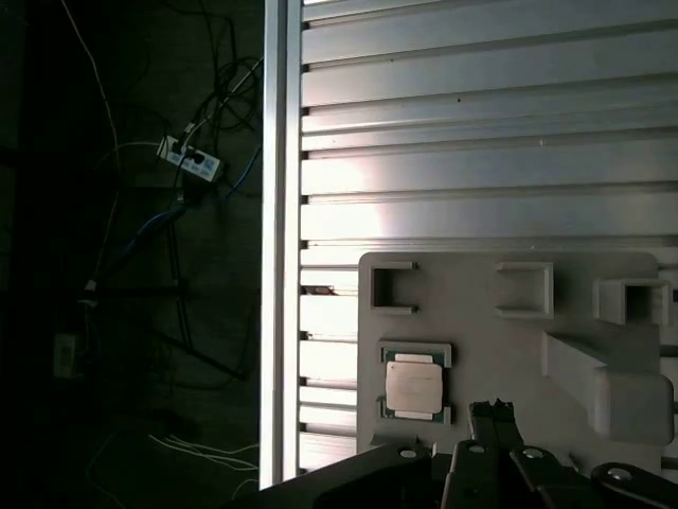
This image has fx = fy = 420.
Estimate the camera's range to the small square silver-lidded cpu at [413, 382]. approx. 31.3 cm
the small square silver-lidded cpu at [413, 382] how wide approx. 4.1 cm
